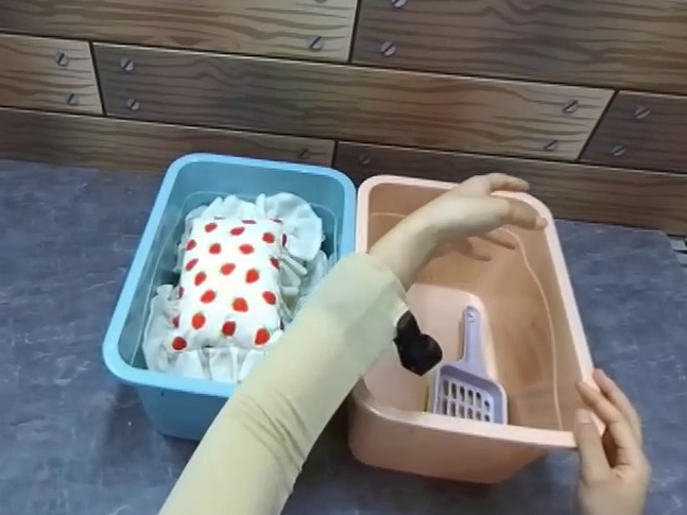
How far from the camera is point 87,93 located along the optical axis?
0.800 metres

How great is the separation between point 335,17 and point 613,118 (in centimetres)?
41.1

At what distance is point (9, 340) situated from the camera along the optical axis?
0.690 m

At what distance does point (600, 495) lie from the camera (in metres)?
0.508

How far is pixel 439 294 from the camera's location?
818 millimetres

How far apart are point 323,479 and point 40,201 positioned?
59.0cm

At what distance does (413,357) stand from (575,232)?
59.5cm

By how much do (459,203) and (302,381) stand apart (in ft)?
0.643

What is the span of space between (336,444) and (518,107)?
512mm

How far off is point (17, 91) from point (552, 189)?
32.42 inches

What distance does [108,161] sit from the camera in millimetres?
905

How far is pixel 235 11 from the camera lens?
0.718m

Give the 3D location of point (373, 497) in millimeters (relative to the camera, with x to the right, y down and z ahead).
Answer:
(30, 259, 642)

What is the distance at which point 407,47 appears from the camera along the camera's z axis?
754 mm

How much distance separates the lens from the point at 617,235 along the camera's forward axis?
974 millimetres

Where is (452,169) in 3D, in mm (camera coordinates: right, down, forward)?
(163, -135, 906)

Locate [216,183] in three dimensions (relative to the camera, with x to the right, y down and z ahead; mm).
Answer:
(-165, -96, 736)

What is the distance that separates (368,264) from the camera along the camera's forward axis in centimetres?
45.5
